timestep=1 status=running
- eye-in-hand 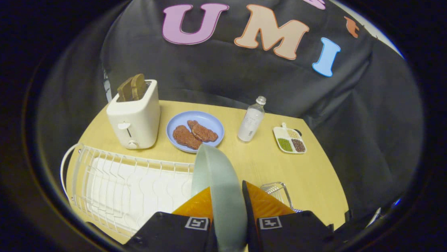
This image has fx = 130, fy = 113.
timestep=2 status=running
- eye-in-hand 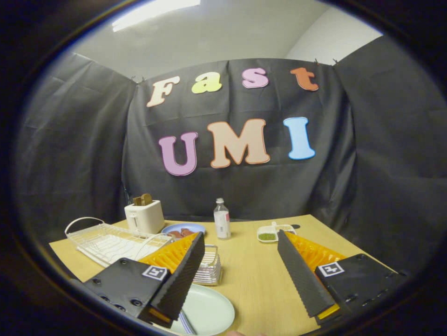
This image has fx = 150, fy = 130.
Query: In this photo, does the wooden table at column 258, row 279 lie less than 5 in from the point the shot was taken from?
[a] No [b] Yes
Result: [a] No
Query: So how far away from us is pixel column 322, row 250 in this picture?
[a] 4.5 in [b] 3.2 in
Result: [b] 3.2 in
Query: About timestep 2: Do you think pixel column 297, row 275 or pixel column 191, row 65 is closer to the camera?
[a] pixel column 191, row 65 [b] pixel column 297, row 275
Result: [b] pixel column 297, row 275
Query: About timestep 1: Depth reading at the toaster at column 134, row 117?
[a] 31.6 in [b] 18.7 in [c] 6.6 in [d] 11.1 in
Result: [d] 11.1 in
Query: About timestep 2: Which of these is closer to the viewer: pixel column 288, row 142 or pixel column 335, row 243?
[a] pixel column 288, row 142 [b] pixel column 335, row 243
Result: [b] pixel column 335, row 243
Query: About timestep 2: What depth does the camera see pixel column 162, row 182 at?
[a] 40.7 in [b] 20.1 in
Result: [a] 40.7 in
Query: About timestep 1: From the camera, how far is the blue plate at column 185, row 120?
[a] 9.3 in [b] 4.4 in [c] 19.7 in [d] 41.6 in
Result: [c] 19.7 in
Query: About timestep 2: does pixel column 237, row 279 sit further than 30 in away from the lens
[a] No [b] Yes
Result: [a] No
